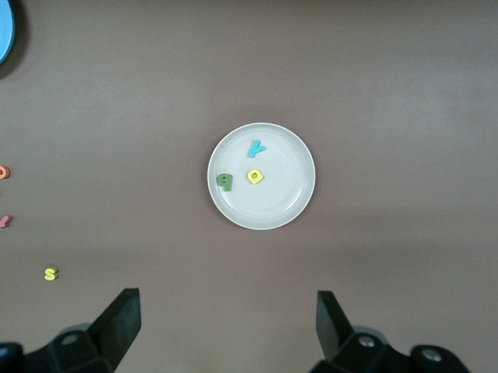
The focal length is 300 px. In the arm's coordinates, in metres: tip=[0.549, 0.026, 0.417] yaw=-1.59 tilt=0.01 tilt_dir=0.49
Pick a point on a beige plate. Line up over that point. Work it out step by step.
Beige plate: at (289, 194)
Going straight down, the gripper lands at: (244, 195)
Error right in the image ≈ 0.087 m
Error up in the image ≈ 0.001 m
Image right, in the arm's axes = (cos(yaw), sin(yaw)) = (cos(-1.59), sin(-1.59)) = (-0.019, -1.000)
Image up, in the arm's axes = (-sin(yaw), cos(yaw)) = (1.000, -0.019)
Move = error right × image right + error up × image up = 0.087 × (-0.019, -1.000) + 0.001 × (1.000, -0.019) = (-0.001, -0.087) m
Target = tip + move = (0.549, 0.026) + (-0.001, -0.087) = (0.548, -0.061) m
Distance to move = √((-0.001)² + (-0.087)²) = 0.087 m
Already lined up (within 0.02 m)? 0.087 ≥ 0.02, so no
